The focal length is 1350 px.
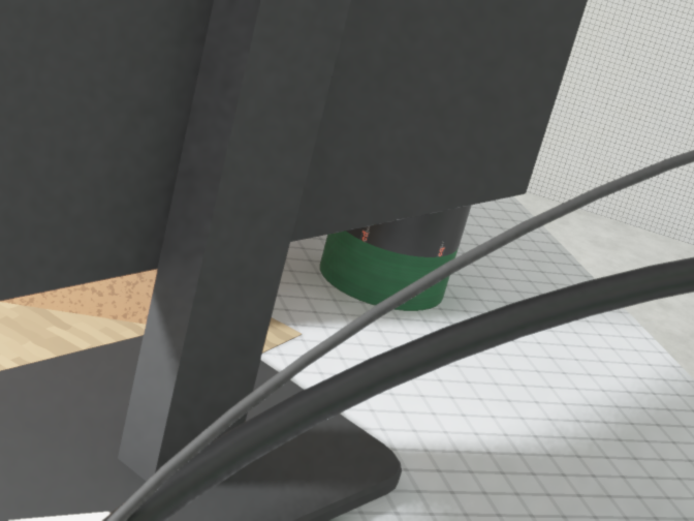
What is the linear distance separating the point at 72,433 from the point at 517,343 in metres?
0.345

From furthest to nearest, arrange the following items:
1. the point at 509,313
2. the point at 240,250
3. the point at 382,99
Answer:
the point at 382,99 → the point at 240,250 → the point at 509,313

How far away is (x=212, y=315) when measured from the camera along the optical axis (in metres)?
0.598

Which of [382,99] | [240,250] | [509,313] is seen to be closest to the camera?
[509,313]

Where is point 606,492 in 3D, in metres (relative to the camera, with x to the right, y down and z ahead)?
(0.143, 0.127, 0.739)

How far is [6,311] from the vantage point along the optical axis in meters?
0.757

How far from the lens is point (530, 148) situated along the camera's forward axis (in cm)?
80.0

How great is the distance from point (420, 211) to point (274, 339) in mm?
130

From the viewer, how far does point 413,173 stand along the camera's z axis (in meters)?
0.718

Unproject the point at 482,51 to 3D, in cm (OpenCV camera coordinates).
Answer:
(7.2, -11.1, 71.5)

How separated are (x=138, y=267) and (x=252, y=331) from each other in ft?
0.219

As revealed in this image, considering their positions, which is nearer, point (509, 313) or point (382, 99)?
point (509, 313)

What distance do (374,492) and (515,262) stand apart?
388 mm

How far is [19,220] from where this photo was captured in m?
0.526

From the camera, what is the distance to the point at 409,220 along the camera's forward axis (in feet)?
2.829

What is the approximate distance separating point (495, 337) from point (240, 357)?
192mm

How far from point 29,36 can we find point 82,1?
0.025m

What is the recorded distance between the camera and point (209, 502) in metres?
0.620

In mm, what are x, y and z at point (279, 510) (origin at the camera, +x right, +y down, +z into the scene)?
(-31, 116, 629)

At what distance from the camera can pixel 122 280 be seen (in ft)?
2.526

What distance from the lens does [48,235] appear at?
1.773 ft
